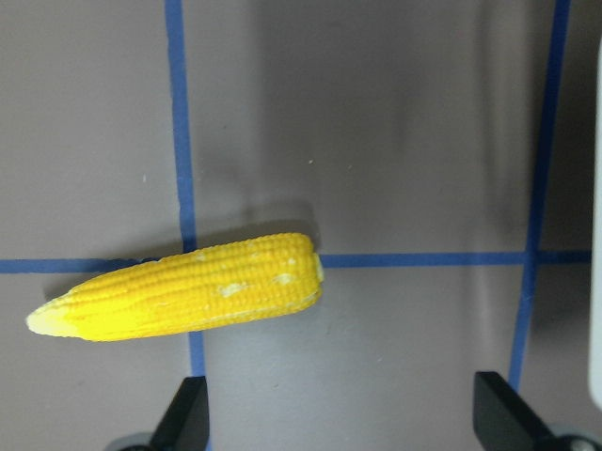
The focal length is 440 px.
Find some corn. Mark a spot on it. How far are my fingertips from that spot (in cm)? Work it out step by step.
Where the fingertips would meet: pixel (337, 383), depth: about 16.0 cm
Corn: pixel (268, 276), depth: about 25.6 cm
Forward = object depth - fingertip depth = 25.6 - 16.0 = 9.6 cm
Right of the fingertips: about -3.3 cm
Down from the fingertips: about -2.8 cm
Total distance = sqrt(forward^2 + right^2 + down^2) = sqrt(9.6^2 + (-3.3)^2 + (-2.8)^2) = 10.5 cm
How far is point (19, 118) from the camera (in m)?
0.267
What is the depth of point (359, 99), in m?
0.278
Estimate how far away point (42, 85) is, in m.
0.263
